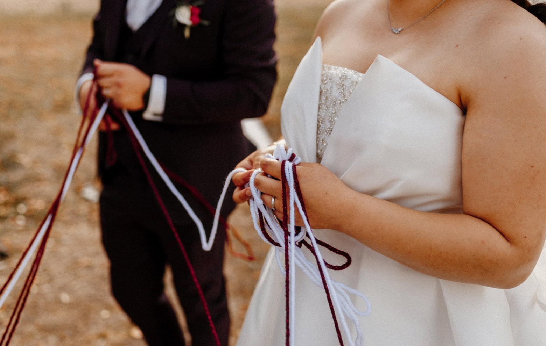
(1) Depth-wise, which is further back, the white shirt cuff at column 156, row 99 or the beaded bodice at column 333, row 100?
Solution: That would be the white shirt cuff.
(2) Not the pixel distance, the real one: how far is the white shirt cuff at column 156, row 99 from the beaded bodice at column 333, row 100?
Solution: It comes to 49.0 cm.
